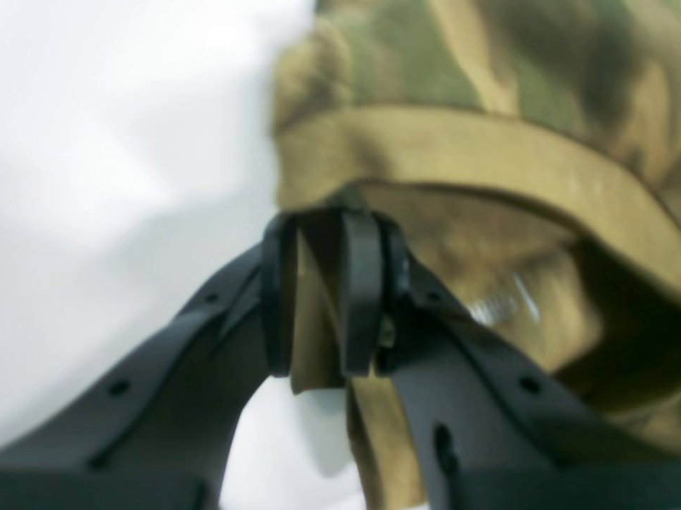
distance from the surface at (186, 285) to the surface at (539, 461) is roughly 14 centimetres
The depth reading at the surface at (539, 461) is 5 centimetres.
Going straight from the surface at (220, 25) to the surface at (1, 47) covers 10 centimetres.
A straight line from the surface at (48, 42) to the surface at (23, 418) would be 17 centimetres long.
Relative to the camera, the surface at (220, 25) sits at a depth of 16 centimetres.
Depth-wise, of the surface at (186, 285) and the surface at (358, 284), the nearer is the surface at (358, 284).
